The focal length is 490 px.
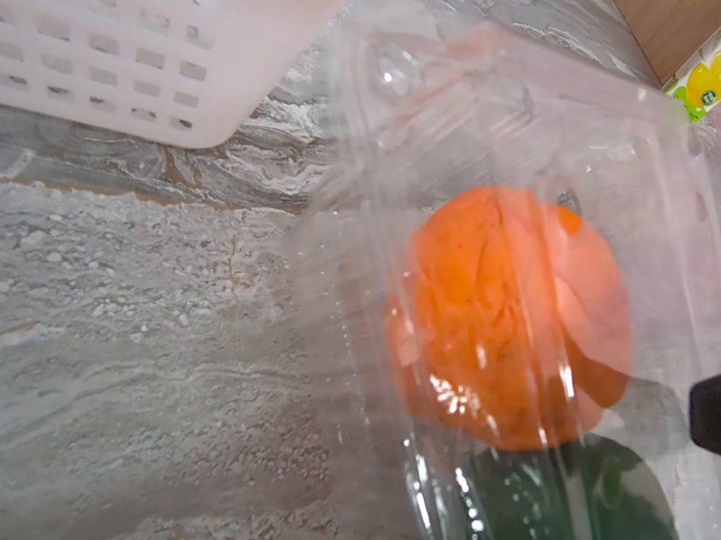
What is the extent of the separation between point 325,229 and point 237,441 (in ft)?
0.291

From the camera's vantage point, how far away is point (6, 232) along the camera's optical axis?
170 mm

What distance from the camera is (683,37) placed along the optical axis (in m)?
0.493

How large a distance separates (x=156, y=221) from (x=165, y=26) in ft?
0.202

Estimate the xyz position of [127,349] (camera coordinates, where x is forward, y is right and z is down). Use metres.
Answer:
(0.163, -0.066, 0.023)

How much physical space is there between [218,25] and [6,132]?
0.083 metres

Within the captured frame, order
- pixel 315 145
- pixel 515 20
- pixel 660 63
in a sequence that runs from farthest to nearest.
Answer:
pixel 660 63 > pixel 515 20 > pixel 315 145

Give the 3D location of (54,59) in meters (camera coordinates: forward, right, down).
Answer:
(0.163, -0.081, -0.053)

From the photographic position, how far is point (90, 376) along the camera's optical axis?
156 mm

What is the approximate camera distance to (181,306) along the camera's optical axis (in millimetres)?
176

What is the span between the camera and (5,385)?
14.8 centimetres

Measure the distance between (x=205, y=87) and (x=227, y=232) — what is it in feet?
0.155

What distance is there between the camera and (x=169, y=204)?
195 millimetres

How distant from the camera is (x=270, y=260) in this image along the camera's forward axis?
0.648 feet

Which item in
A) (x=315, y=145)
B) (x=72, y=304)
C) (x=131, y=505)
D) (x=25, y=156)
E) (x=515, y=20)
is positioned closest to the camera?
(x=131, y=505)

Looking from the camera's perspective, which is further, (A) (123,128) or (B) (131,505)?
(A) (123,128)

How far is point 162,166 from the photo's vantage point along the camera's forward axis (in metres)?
0.203

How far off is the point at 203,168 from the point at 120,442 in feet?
0.328

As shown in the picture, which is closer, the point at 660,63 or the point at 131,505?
the point at 131,505

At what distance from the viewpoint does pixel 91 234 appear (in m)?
0.179

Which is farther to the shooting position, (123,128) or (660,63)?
(660,63)

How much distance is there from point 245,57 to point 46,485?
12.1cm

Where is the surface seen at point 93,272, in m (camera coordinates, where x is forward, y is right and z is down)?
(0.172, -0.077, 0.002)
